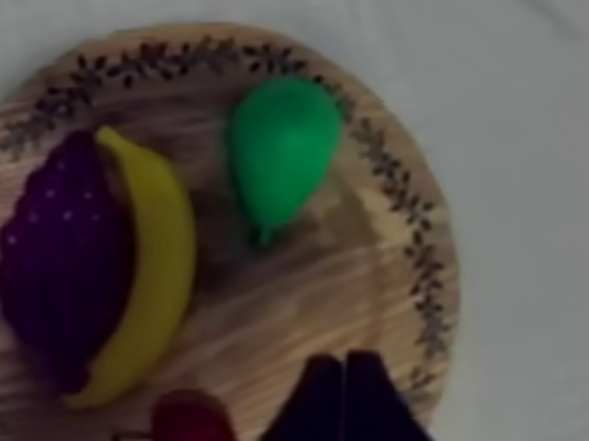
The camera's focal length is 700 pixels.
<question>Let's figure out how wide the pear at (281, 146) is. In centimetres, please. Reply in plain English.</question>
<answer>The real width of the pear at (281, 146) is roughly 5.7 cm.</answer>
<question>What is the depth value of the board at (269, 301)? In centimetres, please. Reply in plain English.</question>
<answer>From where the picture was taken, the board at (269, 301) is about 39.3 cm away.</answer>
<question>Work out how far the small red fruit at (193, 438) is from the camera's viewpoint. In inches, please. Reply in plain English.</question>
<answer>In camera coordinates, the small red fruit at (193, 438) has a depth of 13.1 in.</answer>
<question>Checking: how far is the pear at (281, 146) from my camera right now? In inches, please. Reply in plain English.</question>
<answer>Looking through the camera, the pear at (281, 146) is about 13.5 in away.</answer>
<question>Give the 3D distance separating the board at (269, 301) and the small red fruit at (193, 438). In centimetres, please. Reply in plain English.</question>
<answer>A string stretched from the board at (269, 301) to the small red fruit at (193, 438) would measure 9.3 cm.</answer>
